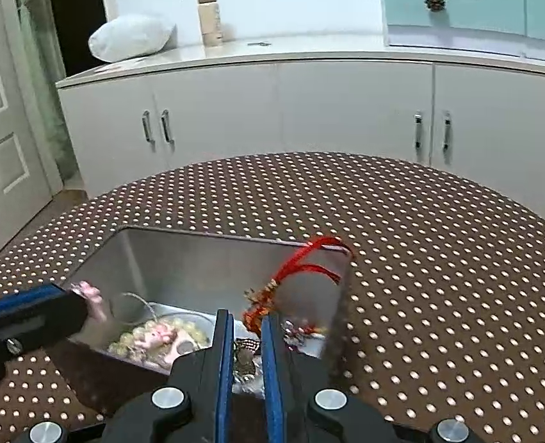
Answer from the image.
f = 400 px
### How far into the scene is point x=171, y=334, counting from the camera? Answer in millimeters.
226

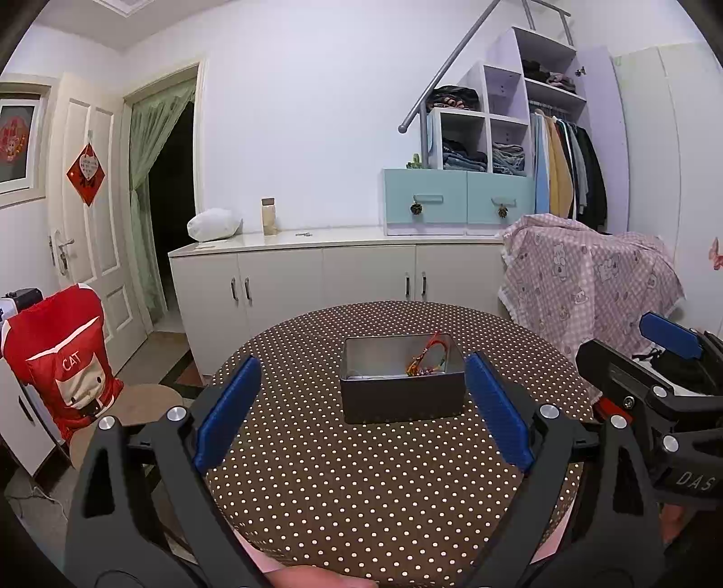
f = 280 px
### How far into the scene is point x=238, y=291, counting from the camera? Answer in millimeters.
1141

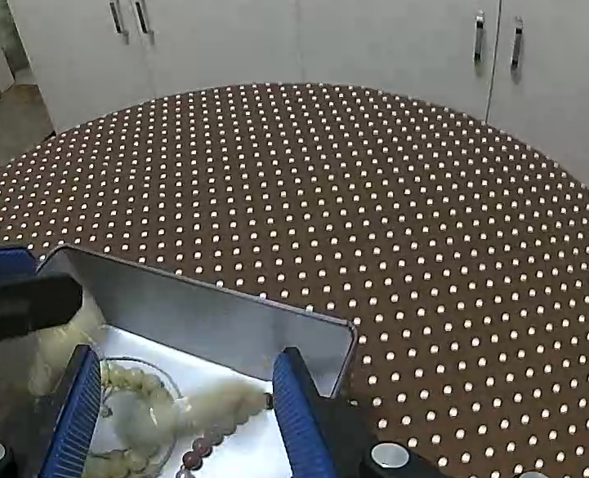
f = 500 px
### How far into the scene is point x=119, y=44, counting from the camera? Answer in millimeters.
1040

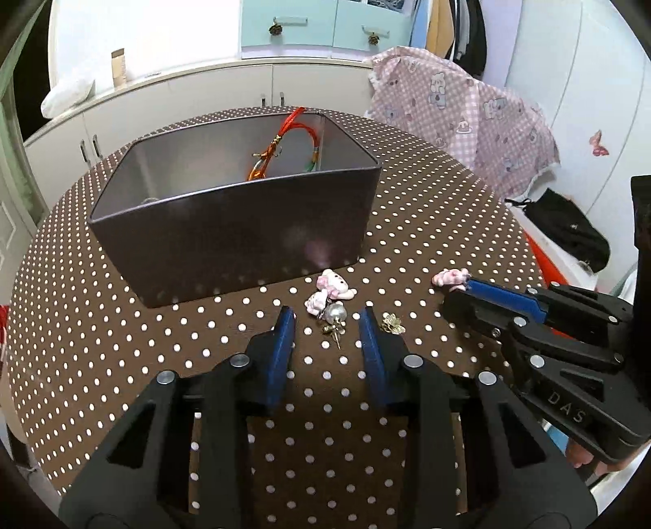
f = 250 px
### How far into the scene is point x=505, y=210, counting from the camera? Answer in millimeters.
225

